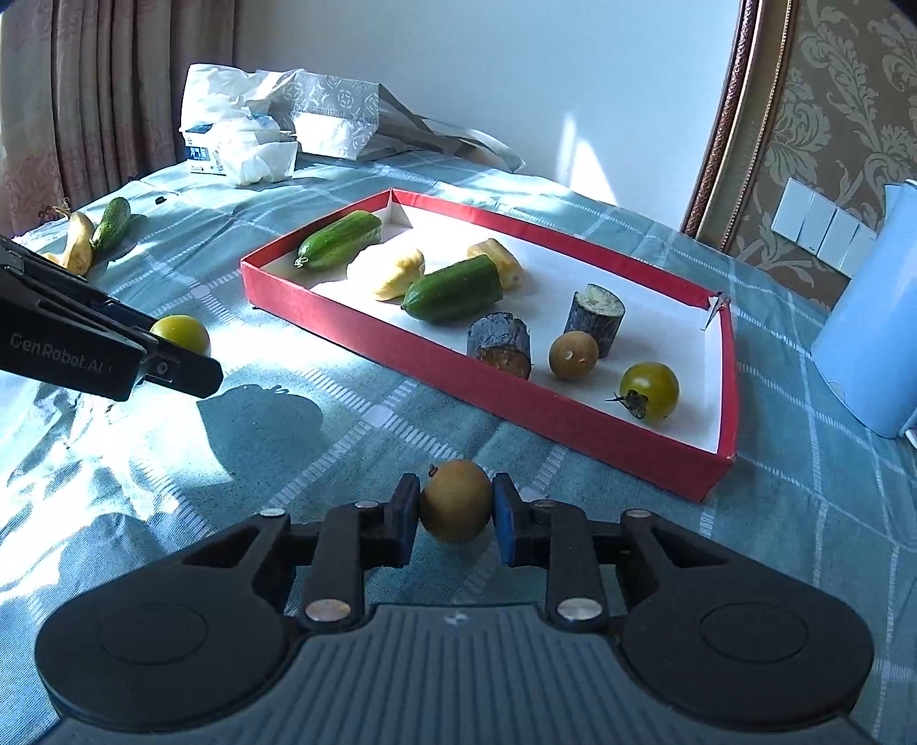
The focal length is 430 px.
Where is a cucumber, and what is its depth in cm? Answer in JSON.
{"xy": [466, 288], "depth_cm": 26.5}
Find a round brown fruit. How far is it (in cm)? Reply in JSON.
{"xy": [574, 350], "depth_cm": 23.7}
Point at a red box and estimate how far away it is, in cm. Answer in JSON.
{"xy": [686, 466], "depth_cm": 18.2}
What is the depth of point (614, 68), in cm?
52.8
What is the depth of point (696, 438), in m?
0.22
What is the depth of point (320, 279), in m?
0.30
